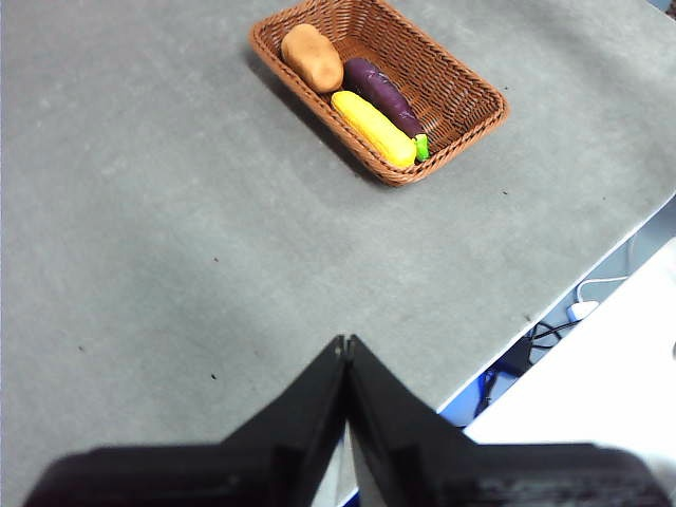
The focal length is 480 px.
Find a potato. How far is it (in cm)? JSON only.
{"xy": [308, 52], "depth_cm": 57.3}
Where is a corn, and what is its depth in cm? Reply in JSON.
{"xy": [364, 118], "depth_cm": 54.5}
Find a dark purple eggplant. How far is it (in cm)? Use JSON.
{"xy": [364, 79], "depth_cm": 58.0}
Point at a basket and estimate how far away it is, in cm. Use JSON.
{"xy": [458, 108], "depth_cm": 59.4}
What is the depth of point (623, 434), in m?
0.45
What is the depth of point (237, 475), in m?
0.05
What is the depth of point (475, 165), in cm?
58.4
